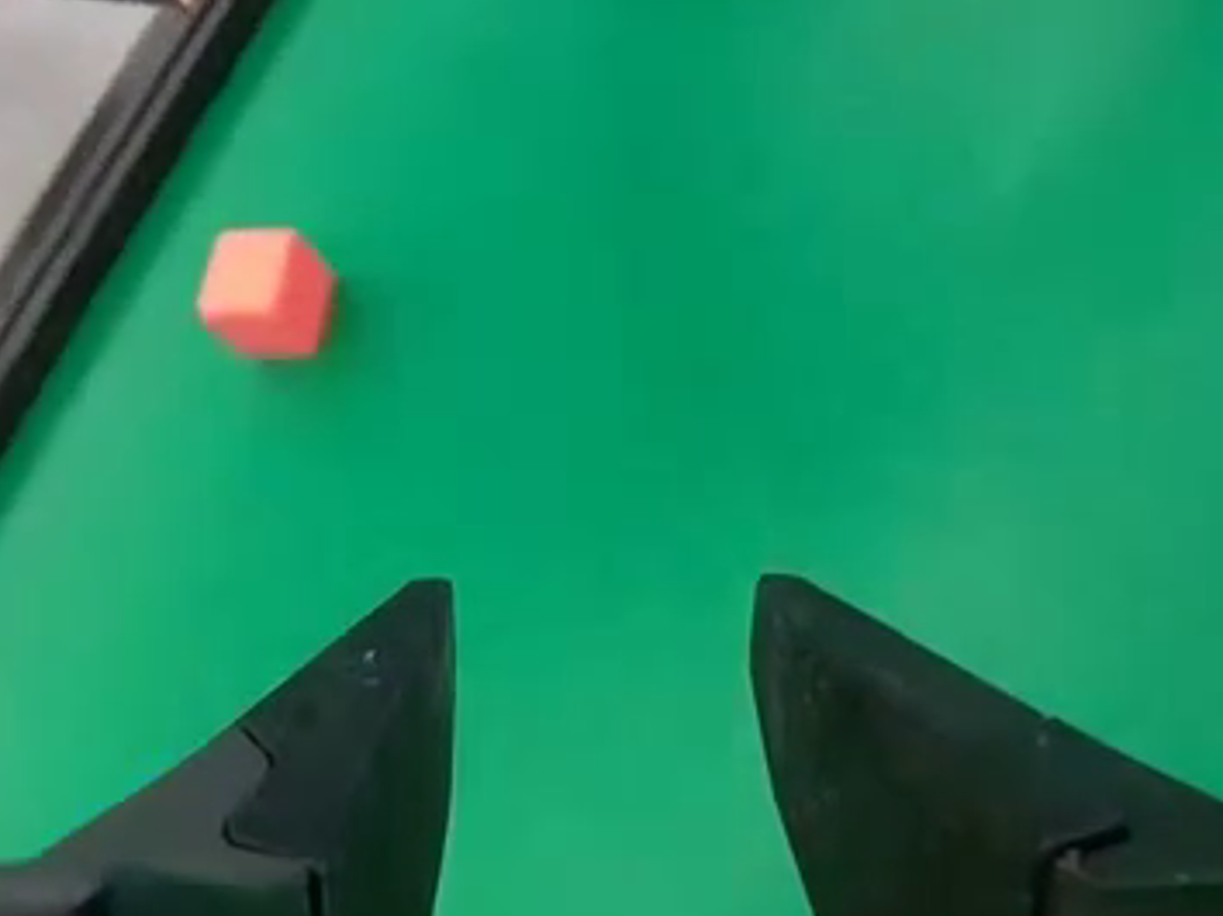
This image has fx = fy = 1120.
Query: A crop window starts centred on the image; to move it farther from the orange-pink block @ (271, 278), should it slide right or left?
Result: Right.
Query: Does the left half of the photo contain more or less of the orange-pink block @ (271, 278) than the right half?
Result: More.
